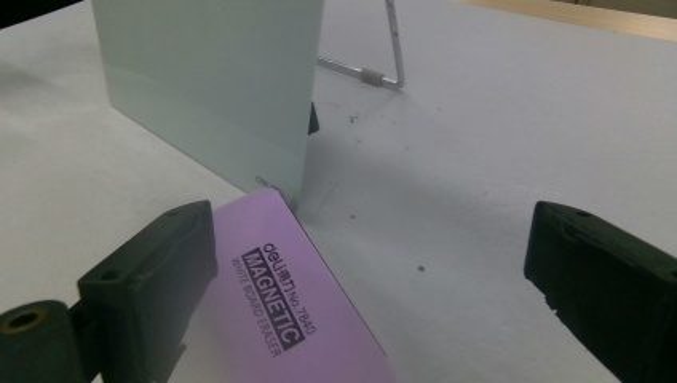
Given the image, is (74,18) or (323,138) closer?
(323,138)

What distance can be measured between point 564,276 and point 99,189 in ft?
0.836

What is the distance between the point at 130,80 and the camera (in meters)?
0.255

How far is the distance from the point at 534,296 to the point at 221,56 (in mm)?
197

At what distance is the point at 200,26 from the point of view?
0.608ft

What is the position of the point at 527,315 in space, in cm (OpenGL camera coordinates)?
(8.5, -5.6, -15.5)

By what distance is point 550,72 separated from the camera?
276 millimetres

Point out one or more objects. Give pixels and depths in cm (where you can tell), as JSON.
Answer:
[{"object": "eraser", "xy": [299, 307], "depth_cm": 13.5}, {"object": "wire stand", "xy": [372, 77]}]

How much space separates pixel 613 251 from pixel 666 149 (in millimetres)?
212

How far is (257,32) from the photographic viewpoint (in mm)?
163

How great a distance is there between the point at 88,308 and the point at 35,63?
16.85 inches

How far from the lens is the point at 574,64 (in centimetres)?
28.1

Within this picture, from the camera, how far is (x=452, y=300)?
161 mm

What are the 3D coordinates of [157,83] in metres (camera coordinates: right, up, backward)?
(-0.122, 0.072, -0.233)

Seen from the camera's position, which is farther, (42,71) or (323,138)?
(42,71)

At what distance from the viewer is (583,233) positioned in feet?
0.248

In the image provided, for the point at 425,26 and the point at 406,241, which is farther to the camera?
the point at 425,26

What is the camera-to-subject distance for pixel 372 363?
12.1 cm
